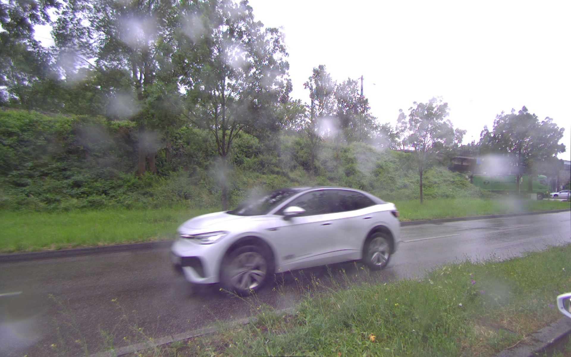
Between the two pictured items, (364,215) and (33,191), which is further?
(33,191)

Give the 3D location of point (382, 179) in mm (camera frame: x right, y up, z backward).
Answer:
(8589, 110, -26523)

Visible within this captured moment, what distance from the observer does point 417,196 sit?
24406 millimetres

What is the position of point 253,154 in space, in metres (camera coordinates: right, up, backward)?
(-2.79, 2.01, -23.59)

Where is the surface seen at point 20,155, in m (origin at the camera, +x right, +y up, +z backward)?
(-14.06, 1.29, -15.40)

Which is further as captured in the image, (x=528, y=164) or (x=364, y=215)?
(x=528, y=164)

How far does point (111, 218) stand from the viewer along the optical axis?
1056 centimetres

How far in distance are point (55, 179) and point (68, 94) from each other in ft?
14.5

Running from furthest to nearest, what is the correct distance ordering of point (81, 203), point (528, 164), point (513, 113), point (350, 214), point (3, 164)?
point (528, 164) > point (513, 113) > point (3, 164) > point (81, 203) > point (350, 214)

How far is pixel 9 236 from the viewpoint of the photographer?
7271 mm

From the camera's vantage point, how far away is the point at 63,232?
7.90 metres

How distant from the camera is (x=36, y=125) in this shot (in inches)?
675

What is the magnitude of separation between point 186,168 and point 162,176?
266 centimetres

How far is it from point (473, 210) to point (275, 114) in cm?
1398

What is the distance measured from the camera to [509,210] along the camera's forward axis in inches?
754

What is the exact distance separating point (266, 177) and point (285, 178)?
6.01 ft

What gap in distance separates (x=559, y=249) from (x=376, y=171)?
23230 millimetres

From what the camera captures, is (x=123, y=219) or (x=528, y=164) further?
(x=528, y=164)

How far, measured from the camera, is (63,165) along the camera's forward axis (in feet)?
52.0

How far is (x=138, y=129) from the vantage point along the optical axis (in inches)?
672

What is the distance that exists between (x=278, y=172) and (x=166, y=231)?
530 inches

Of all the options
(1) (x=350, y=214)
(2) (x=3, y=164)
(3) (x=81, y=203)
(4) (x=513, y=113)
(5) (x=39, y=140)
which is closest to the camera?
(1) (x=350, y=214)

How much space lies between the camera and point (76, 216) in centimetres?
1128
